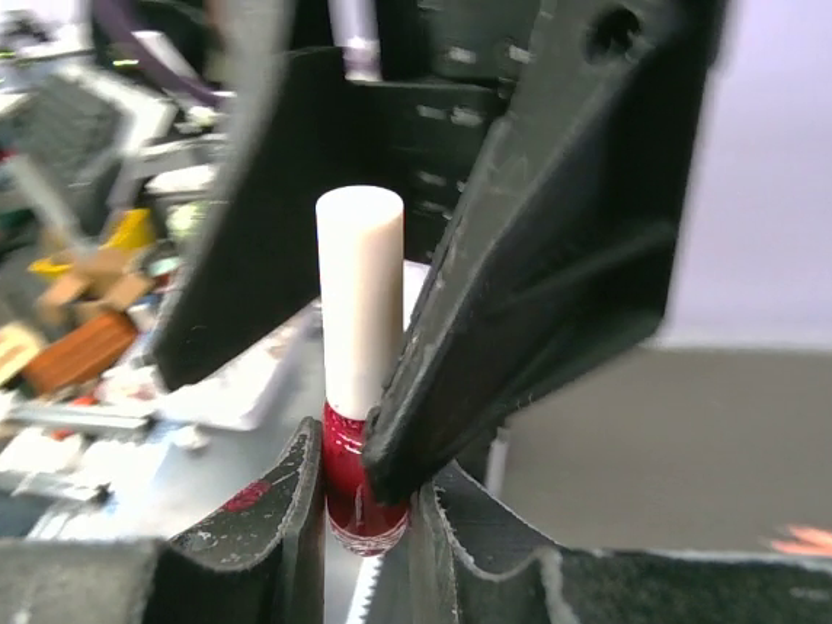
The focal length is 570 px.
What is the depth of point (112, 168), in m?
0.596
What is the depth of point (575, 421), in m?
0.702
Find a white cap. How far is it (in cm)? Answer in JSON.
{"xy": [361, 218], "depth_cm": 8.9}
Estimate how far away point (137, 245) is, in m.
2.627
